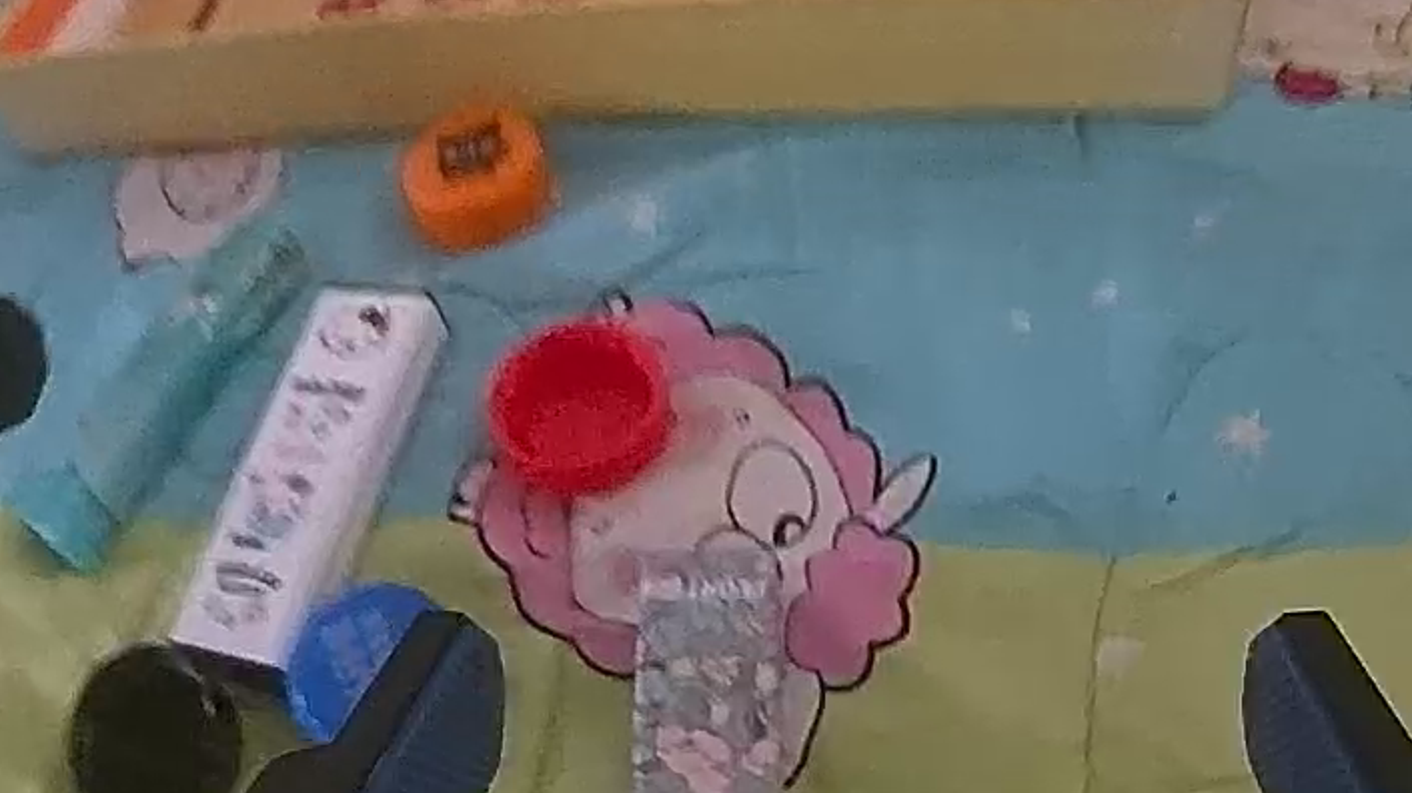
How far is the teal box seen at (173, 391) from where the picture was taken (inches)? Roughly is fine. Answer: roughly 8in
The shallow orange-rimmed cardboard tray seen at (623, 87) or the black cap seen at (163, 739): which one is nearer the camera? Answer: the black cap
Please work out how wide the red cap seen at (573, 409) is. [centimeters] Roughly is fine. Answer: roughly 3cm
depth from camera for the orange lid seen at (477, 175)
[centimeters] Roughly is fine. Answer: roughly 24cm
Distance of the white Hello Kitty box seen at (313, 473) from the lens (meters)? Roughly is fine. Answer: roughly 0.19m
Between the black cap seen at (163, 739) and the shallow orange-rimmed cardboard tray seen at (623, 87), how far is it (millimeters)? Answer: roughly 158mm
